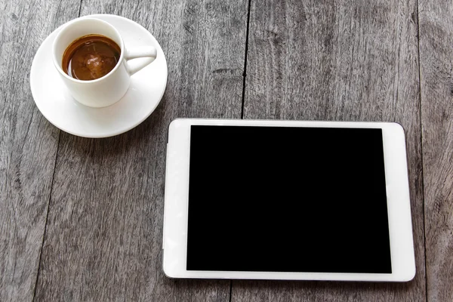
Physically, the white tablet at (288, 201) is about 20.8 centimetres in length.
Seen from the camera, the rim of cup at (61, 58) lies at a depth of 53.8 centimetres.
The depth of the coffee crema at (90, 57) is 54.7 centimetres.
